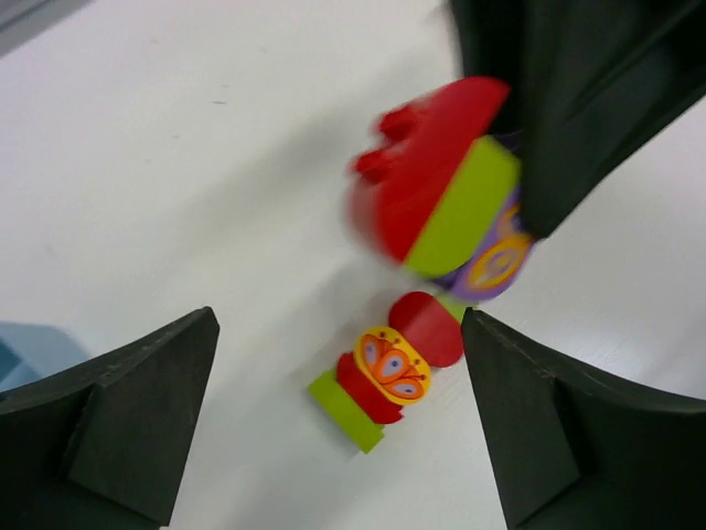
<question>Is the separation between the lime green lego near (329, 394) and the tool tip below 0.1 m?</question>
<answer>No.</answer>
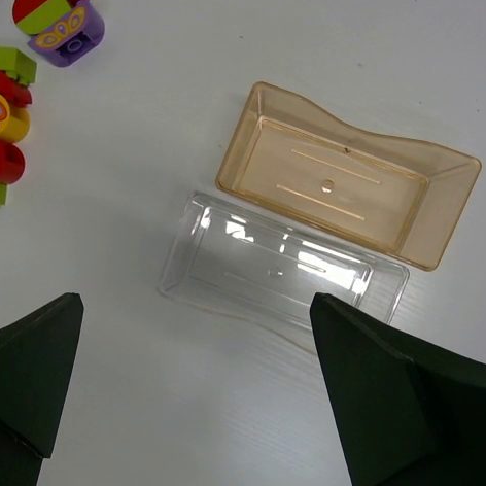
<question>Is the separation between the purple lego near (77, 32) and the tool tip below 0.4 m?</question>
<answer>Yes.</answer>
